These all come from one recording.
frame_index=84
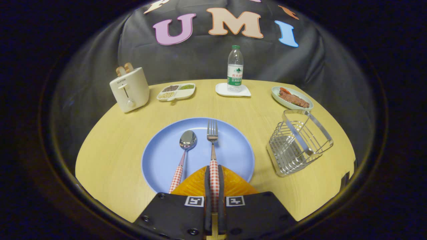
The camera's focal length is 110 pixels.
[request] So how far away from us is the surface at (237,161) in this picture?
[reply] About 7.7 in.
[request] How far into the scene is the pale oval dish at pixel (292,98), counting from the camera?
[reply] About 13.3 in.
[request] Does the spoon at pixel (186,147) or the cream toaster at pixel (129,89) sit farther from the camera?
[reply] The cream toaster.
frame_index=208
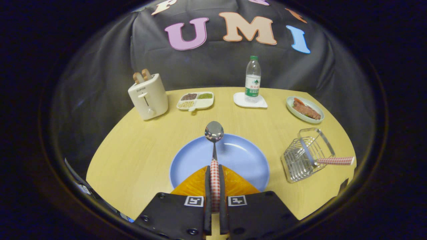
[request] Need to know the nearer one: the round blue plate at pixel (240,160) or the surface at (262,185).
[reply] The surface at (262,185).
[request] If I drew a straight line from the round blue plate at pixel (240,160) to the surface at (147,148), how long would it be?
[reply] About 10.9 in.
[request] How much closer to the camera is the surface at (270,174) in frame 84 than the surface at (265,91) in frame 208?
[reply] 14.3 in.
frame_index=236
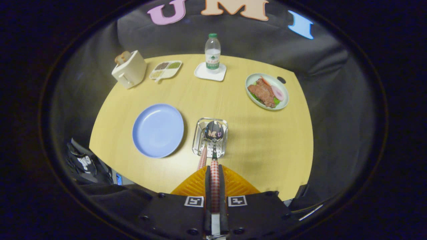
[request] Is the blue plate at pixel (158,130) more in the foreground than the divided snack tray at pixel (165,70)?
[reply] Yes.
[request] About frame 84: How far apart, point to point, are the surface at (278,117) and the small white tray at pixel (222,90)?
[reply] About 10.1 in.
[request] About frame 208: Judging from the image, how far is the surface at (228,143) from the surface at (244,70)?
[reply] About 22.2 in.
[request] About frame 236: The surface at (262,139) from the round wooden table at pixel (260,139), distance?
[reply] About 0.3 in.
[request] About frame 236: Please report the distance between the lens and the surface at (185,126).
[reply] About 14.6 in.
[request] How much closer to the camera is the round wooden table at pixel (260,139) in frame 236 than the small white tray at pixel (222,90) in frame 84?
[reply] 3.5 in.
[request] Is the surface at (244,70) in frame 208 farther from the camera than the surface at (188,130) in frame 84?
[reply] Yes.
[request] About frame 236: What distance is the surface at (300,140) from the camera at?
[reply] About 13.7 in.
